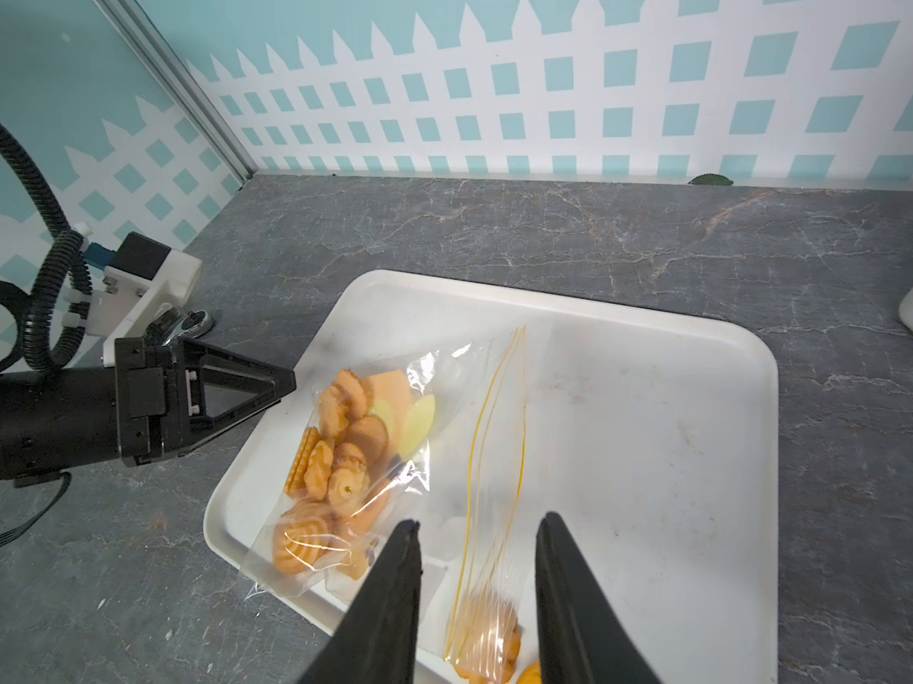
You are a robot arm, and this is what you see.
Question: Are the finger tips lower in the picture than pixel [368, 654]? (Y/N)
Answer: N.

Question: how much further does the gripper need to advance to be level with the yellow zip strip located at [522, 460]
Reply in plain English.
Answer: Projected onto the approach axis, the distance from the fingertips to the yellow zip strip located at [522, 460] comes to 15.0 centimetres.

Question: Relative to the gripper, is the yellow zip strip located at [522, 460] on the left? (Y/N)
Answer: N.

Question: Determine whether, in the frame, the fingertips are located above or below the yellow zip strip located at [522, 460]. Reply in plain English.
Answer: In the frame, the fingertips are below the yellow zip strip located at [522, 460].

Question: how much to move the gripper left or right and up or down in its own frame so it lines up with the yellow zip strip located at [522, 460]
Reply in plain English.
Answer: To line the gripper up with the yellow zip strip located at [522, 460] in its own frame, it should move 3.5 centimetres right and 11.6 centimetres down.

